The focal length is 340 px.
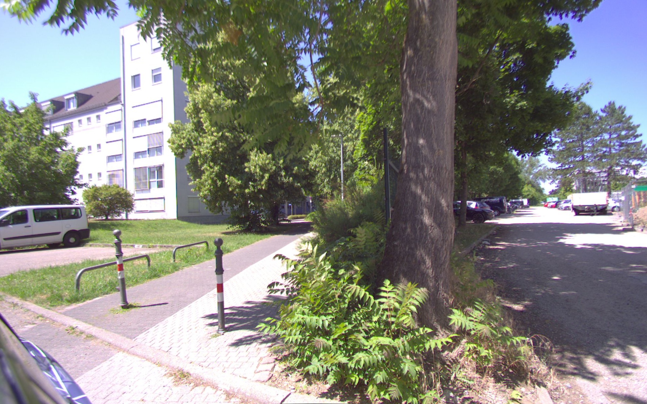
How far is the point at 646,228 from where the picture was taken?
1386cm

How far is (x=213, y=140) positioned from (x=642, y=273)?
634 inches

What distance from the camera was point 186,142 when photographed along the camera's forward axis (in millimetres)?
18282

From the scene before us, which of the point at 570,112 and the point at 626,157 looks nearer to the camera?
the point at 570,112

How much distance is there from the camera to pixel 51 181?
809 inches

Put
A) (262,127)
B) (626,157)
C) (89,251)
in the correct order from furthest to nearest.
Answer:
(626,157) → (89,251) → (262,127)

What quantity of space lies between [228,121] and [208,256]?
6561 millimetres

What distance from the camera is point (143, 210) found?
33308 mm

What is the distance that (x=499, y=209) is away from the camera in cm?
3432

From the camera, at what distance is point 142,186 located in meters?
33.5

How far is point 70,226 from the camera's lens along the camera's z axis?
15627 mm

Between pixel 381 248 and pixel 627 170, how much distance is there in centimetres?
6716

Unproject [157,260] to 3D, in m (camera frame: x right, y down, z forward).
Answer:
(-4.18, 1.51, 8.75)

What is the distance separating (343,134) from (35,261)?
11.5 meters

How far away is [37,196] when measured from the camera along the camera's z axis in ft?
63.6

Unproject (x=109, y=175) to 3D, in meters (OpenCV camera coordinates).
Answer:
(-22.42, -2.67, 36.01)

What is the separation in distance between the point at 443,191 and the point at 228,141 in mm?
15656

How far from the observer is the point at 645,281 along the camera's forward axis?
5.77 metres

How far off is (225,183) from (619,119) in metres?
61.2

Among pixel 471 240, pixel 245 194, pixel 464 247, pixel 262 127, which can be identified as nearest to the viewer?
pixel 262 127

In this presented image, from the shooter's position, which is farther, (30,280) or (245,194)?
(245,194)

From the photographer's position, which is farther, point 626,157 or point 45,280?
point 626,157

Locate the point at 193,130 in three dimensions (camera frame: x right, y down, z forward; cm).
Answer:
(-717, -393, 1925)
